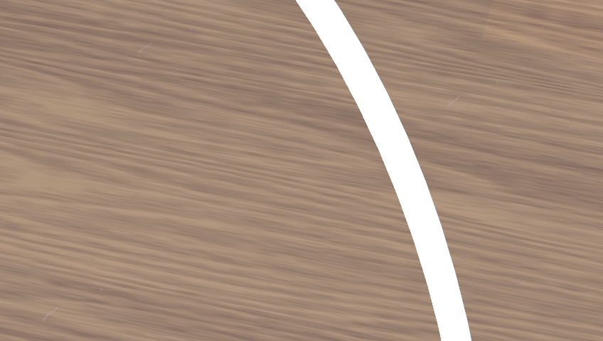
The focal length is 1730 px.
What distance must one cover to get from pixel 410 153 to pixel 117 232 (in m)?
1.36

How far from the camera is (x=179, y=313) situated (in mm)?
1805

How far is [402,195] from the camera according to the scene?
52.8 centimetres

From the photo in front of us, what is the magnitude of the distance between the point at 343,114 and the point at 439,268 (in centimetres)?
141.1

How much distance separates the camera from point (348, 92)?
196.4 centimetres

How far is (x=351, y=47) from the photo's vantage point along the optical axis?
0.52 m

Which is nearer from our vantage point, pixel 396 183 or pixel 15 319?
pixel 396 183

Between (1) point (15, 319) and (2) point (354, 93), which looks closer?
(2) point (354, 93)

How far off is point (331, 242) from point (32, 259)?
319 millimetres

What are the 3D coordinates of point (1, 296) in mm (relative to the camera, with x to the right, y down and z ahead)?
(-316, 133, 1819)

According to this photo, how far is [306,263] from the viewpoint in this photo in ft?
6.03

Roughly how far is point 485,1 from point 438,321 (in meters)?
1.51

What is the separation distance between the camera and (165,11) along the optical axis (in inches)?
80.10

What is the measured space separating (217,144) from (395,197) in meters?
0.21

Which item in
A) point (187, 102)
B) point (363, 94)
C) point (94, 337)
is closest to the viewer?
point (363, 94)

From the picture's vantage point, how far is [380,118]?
1.705 ft

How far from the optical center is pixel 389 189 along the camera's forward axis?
1.89m

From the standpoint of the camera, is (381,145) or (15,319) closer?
(381,145)

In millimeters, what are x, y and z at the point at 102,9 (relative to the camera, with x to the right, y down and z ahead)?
(-235, -190, 2037)

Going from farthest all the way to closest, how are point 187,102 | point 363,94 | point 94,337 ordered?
1. point 187,102
2. point 94,337
3. point 363,94

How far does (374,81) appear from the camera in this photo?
51.9cm

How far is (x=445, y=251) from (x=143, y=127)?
4.663ft

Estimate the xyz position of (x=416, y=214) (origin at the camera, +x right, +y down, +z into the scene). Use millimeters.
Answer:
(35, 13, 530)
